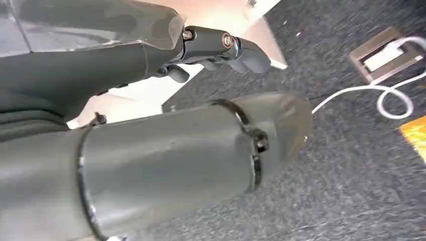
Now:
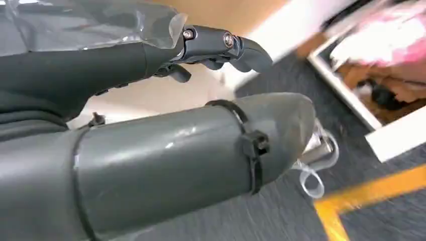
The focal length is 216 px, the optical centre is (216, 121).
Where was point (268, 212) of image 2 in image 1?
[329, 153]
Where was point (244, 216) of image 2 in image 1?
[297, 162]
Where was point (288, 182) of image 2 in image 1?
[353, 116]
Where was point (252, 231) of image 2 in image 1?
[311, 176]
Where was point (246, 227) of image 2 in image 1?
[303, 173]
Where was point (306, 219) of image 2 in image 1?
[385, 153]
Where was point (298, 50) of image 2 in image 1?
out of view
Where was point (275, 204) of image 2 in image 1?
[338, 143]
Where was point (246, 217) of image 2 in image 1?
[301, 163]
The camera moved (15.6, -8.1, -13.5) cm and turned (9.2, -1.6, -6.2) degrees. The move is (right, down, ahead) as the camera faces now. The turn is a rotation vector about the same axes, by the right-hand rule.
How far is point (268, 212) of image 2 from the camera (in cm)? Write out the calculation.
In image 1: (329, 153)
Lens distortion: small
With the camera's turn undone = (329, 153) rotated by (-9.2, 1.6, 6.2) degrees = (336, 204)
Disparity in x = 336 - 268 = 68 px
Pixels from centre = 336 - 216 = 120 px
Depth = (focal length × move right - pixels from centre × move ahead) / disparity = (216 × 15.6 - 120 × (-13.5)) / 68 = (3369.6 - (-1620)) / 68 = 4989.6 / 68 = 73.4 cm
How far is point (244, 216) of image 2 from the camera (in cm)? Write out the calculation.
In image 1: (297, 162)
Lens distortion: small
With the camera's turn undone = (297, 162) rotated by (-9.2, 1.6, 6.2) degrees = (301, 210)
Disparity in x = 301 - 244 = 57 px
Pixels from centre = 301 - 216 = 85 px
Depth = (focal length × move right - pixels from centre × move ahead) / disparity = (216 × 15.6 - 85 × (-13.5)) / 57 = (3369.6 - (-1147.5)) / 57 = 4517.1 / 57 = 79.2 cm
